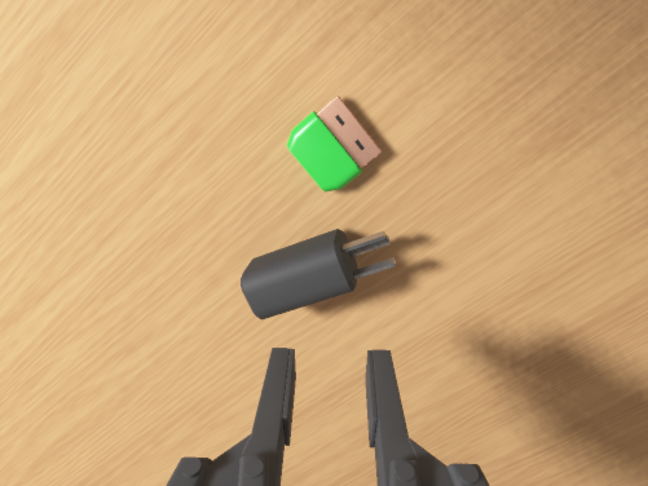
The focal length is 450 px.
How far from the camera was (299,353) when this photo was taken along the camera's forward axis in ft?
0.760

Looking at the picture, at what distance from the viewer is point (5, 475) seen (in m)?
0.289

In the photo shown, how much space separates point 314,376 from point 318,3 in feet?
0.577

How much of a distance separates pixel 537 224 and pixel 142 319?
7.85 inches

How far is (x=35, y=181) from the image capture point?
0.215 m

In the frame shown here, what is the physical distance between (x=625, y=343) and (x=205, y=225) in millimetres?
206

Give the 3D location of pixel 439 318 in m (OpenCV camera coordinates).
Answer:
(0.056, 0.037, 0.216)

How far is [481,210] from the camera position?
195 millimetres

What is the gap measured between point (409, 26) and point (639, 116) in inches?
3.85

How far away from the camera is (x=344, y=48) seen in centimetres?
17.9

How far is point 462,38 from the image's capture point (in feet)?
0.568

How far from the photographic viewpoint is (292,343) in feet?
0.755

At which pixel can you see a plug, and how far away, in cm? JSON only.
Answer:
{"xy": [333, 145], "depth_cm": 18.3}

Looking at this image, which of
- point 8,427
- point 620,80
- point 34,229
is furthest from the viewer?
point 8,427

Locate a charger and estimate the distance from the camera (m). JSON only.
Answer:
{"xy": [308, 272], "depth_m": 0.182}

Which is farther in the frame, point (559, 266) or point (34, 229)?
point (34, 229)

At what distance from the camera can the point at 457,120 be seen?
18.4 cm

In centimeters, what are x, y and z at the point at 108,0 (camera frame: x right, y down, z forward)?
(-8.9, -10.0, 18.3)

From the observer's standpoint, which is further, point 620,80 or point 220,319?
point 220,319
